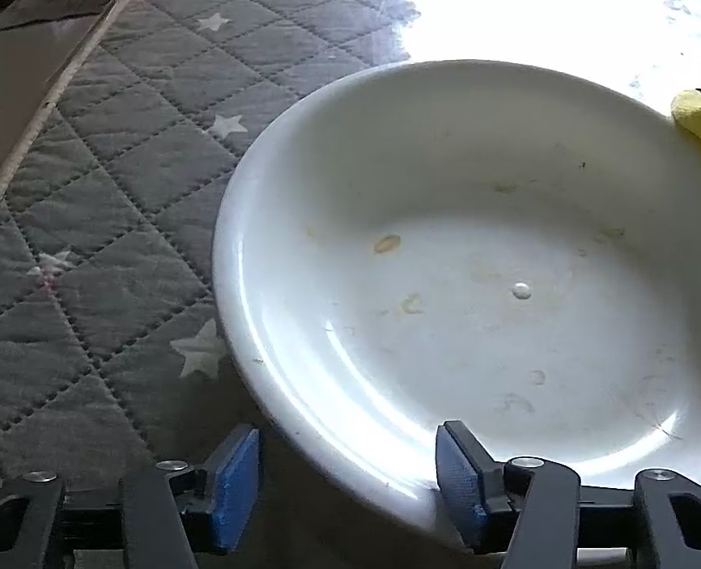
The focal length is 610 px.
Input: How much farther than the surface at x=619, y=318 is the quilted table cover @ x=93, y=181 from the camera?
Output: 57 mm.
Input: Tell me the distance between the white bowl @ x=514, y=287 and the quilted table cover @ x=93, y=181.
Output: 203 mm.
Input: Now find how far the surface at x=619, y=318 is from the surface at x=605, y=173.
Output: 68 mm.
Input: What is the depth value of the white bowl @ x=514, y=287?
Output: 232 mm.
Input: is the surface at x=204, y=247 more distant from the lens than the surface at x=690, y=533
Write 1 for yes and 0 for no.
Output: 1
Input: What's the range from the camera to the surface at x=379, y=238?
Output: 242 mm.
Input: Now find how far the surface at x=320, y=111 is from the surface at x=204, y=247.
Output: 75 mm.
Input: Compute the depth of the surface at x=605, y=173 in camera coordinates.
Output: 248 mm.
